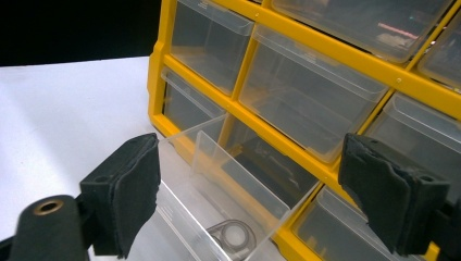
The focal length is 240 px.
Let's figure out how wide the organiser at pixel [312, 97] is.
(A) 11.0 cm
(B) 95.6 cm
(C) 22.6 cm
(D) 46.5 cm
(A) 11.0 cm
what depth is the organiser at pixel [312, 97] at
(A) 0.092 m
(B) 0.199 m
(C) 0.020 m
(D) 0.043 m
(B) 0.199 m
